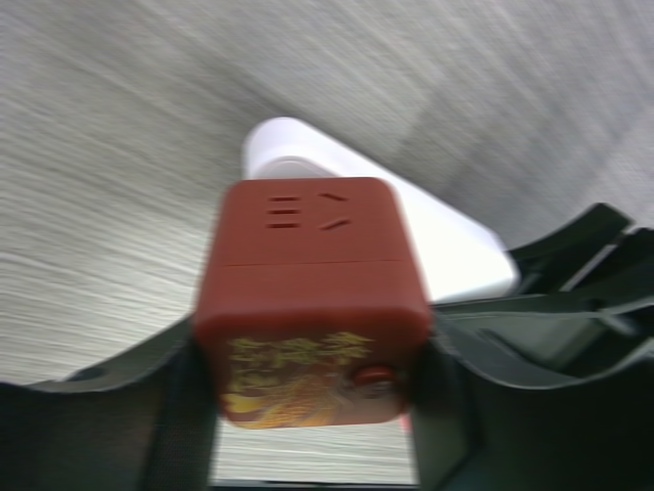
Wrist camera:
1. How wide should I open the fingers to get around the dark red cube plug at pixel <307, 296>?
About 55 mm across.
